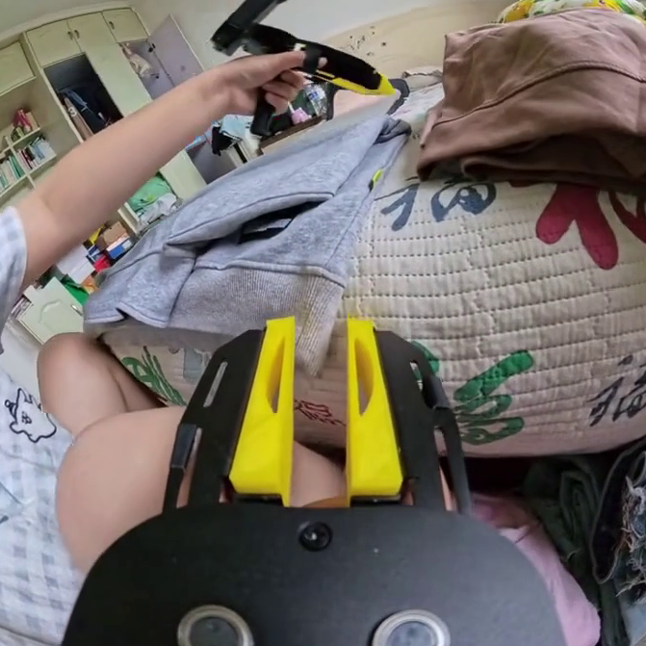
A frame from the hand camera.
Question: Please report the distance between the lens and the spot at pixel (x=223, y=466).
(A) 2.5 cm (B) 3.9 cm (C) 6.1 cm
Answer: (C) 6.1 cm

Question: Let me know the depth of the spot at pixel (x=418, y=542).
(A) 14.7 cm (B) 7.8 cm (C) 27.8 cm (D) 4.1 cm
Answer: (D) 4.1 cm

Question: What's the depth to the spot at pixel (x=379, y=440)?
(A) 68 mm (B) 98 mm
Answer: (A) 68 mm

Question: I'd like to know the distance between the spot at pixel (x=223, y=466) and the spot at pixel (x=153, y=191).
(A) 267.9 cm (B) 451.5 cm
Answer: (A) 267.9 cm

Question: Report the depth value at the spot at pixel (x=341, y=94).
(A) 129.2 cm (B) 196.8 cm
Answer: (A) 129.2 cm

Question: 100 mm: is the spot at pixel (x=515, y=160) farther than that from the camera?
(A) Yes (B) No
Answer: (A) Yes

